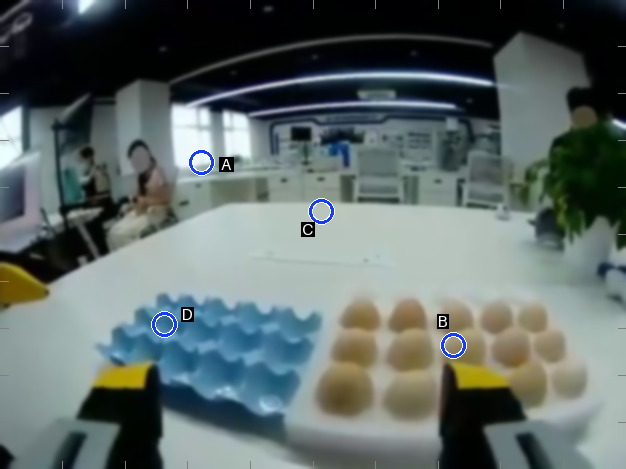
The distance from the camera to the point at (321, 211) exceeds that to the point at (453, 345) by 29.8 inches.
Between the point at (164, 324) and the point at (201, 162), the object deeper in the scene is the point at (201, 162).
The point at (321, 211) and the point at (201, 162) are 208.7 inches apart.
